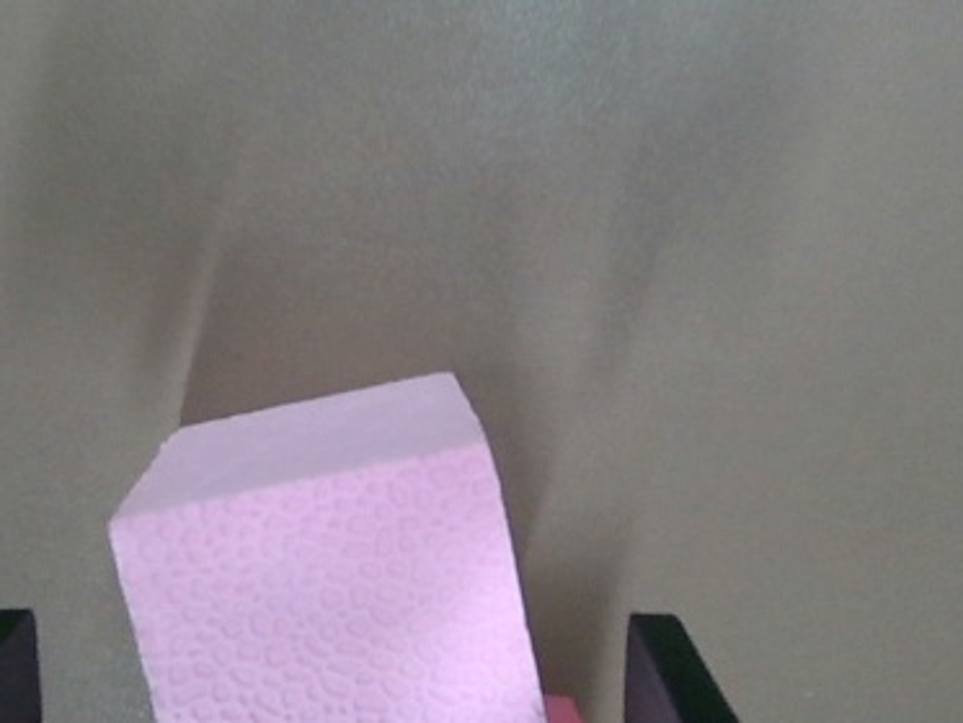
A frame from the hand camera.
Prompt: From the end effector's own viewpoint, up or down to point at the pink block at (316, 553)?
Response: up

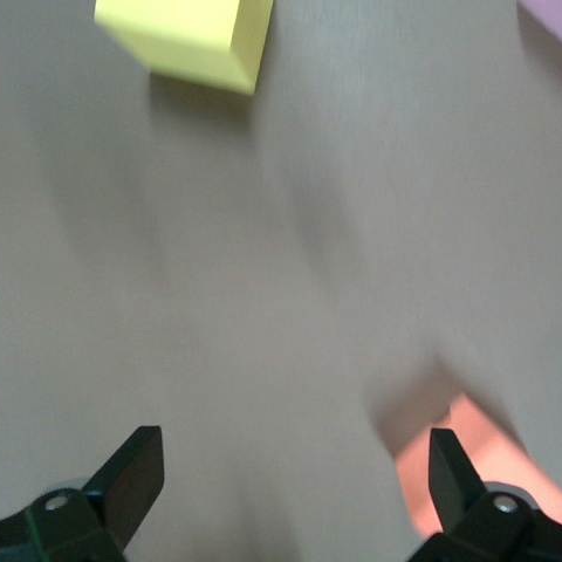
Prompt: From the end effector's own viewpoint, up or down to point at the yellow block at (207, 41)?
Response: up

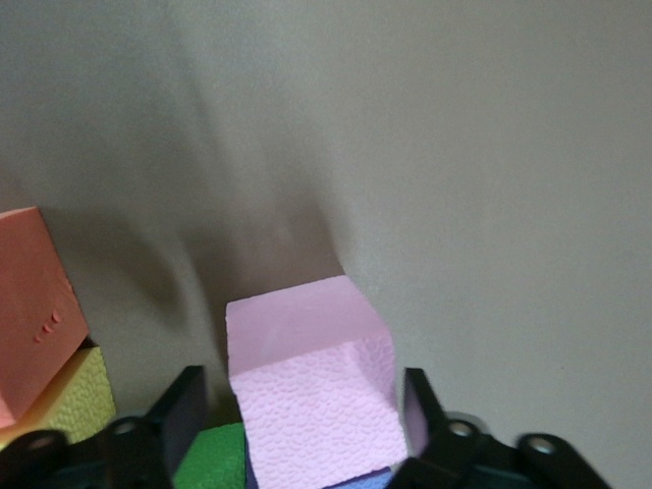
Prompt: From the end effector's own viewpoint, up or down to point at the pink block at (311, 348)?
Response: up

